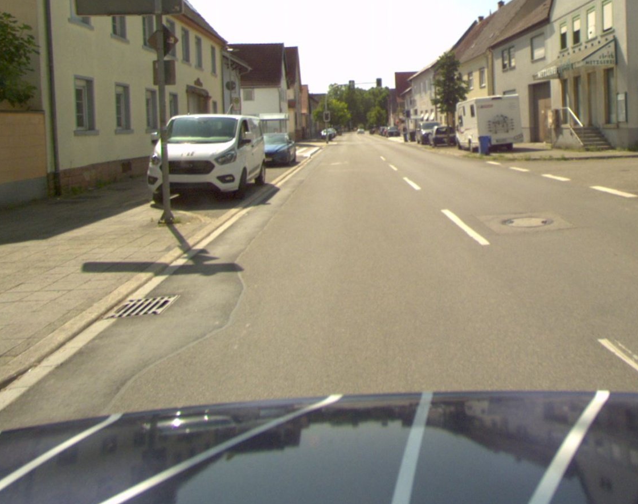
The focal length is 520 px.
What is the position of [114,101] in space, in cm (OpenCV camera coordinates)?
(-657, -508, 1836)

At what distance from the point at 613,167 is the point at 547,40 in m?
14.4

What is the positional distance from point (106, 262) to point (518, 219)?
6160mm

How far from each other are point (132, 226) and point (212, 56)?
20408 mm

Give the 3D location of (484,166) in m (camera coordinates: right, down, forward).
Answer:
(6.22, -3.03, 18.42)

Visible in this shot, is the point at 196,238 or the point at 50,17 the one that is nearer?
the point at 196,238

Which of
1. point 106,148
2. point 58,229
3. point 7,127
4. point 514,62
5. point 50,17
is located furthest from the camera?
point 514,62

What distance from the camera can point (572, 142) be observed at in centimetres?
2071

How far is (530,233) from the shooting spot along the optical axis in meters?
7.55

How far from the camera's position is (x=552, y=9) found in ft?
79.0

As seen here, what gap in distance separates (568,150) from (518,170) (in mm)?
7251

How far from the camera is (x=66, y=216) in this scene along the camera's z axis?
1173 centimetres

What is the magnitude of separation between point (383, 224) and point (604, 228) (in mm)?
3647

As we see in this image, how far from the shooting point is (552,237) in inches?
282

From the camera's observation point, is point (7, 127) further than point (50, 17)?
No

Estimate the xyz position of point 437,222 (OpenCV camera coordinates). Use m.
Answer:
(2.08, -0.47, 8.82)

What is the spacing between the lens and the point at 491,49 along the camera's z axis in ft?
117

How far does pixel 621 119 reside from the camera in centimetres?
1826

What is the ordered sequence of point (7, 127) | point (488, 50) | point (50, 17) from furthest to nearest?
point (488, 50)
point (50, 17)
point (7, 127)

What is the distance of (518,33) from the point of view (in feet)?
96.3

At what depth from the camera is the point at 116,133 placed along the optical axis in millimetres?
17330

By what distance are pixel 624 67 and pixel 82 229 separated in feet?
61.1

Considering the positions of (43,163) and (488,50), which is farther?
(488,50)
